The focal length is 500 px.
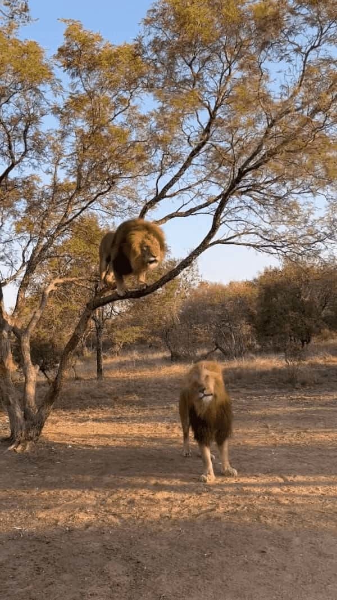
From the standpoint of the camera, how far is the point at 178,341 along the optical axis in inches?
1259

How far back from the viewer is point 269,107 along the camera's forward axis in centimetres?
687

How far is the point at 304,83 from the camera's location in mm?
6883

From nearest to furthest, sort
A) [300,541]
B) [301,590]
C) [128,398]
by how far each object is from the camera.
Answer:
[301,590]
[300,541]
[128,398]

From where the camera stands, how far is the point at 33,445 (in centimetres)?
878

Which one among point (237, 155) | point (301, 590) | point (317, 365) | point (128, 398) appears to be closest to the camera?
point (301, 590)

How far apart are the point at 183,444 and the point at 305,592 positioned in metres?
4.72

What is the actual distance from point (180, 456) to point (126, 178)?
512 centimetres

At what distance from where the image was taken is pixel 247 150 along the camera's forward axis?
7445 millimetres

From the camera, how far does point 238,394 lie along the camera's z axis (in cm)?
1583

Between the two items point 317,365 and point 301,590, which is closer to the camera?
point 301,590

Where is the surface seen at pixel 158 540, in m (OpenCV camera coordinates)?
(-0.10, 2.40, 4.98)

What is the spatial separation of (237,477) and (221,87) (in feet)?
18.8

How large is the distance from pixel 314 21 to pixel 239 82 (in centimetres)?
131

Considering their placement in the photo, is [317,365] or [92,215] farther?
[317,365]

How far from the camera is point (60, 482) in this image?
22.7 feet

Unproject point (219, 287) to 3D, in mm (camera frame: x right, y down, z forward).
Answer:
(4194, -996, 40969)

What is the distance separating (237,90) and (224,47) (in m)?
0.72

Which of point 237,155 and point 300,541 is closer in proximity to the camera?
point 300,541

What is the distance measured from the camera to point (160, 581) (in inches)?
164

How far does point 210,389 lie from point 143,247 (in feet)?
6.86

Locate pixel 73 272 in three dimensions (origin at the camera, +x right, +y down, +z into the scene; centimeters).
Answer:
(-209, -60, 1097)

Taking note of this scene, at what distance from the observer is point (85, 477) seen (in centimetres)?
712
